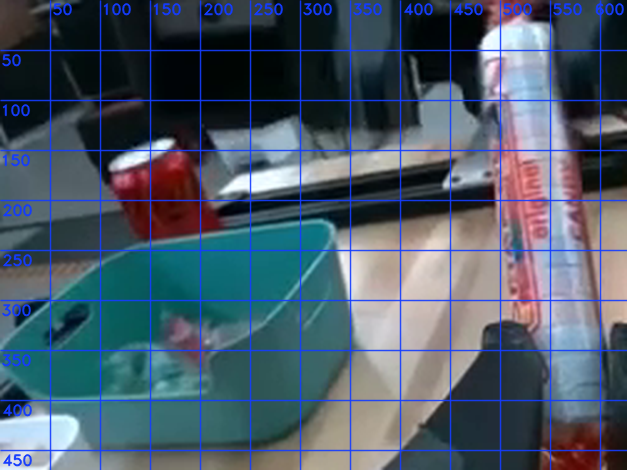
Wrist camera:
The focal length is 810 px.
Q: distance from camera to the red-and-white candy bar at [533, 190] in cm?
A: 11.0 centimetres
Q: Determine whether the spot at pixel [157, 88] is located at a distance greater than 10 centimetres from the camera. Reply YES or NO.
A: YES
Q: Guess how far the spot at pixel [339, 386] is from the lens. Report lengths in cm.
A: 51.4 centimetres
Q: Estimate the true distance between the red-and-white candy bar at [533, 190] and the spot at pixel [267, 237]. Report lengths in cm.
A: 47.0 centimetres
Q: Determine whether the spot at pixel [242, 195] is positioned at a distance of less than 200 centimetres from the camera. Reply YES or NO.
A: YES
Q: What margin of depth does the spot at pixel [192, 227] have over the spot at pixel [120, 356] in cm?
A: 12.7 centimetres
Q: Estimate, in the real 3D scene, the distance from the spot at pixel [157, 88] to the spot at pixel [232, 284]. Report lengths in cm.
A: 40.1 centimetres
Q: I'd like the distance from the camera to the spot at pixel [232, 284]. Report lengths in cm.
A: 60.8 centimetres
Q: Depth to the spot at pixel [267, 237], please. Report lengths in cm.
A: 57.6 centimetres
